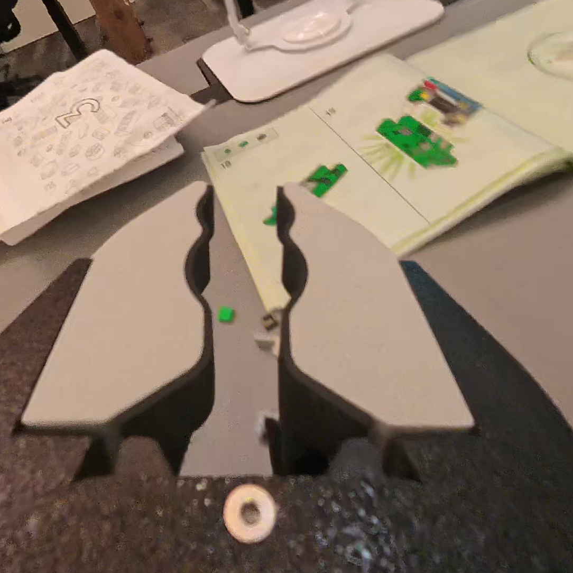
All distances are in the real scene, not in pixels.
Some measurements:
The distance from the spot at pixel x=269, y=46 to the spot at pixel x=101, y=321 is 17.2 inches.
The spot at pixel x=177, y=173 appears at a camera distance of 13.3 inches.
The spot at pixel x=177, y=173 and the spot at pixel x=178, y=347 are 11.5 inches apart.
The camera's distance to the spot at pixel x=175, y=168 comes out to 13.5 inches.
Going straight from the spot at pixel x=175, y=168 to the spot at pixel x=427, y=66 covers 9.0 inches.
The range from the camera to the spot at pixel x=477, y=328 is 3.4 inches.
